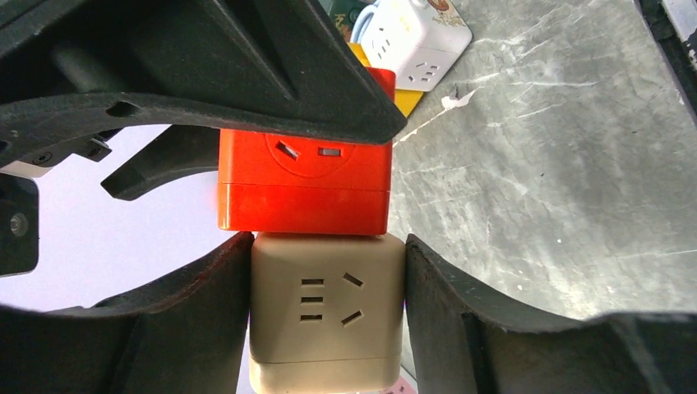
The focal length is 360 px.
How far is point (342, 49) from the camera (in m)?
0.110
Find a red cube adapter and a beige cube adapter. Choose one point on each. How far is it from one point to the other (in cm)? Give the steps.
Red cube adapter: pixel (303, 185), depth ≈ 12.2 cm
Beige cube adapter: pixel (327, 278), depth ≈ 12.1 cm
Difference across the image ≈ 3.3 cm
Depth difference = 12.2 − 12.1 = 0.1 cm
Distance = √(difference across the image² + depth difference²) = √(3.3² + 0.1²) = 3.3 cm
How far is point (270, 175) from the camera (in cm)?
11.9
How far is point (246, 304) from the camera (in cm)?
12.4
